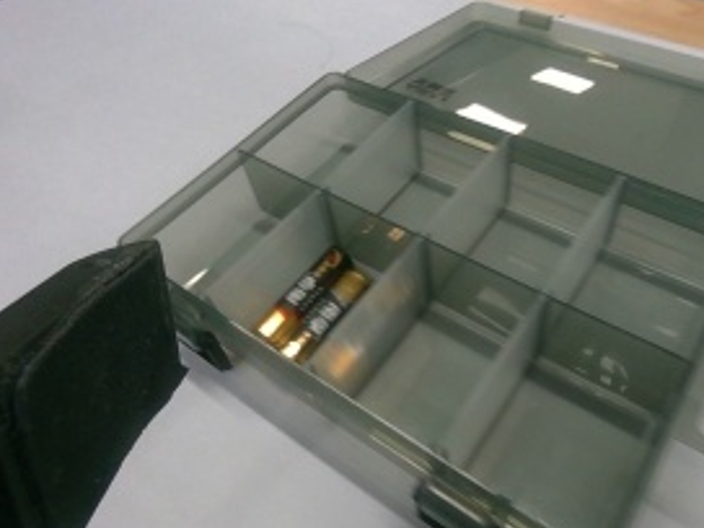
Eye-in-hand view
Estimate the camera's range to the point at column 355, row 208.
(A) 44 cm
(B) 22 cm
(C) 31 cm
B
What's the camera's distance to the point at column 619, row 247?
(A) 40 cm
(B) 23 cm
B
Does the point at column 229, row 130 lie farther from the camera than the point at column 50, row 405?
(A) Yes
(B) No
A
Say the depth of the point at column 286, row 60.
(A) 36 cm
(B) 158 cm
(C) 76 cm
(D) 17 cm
A
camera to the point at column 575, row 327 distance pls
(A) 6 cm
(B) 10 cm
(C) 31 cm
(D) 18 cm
D
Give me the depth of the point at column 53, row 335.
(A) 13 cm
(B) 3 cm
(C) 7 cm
C
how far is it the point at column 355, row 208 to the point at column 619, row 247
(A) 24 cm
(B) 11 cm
B
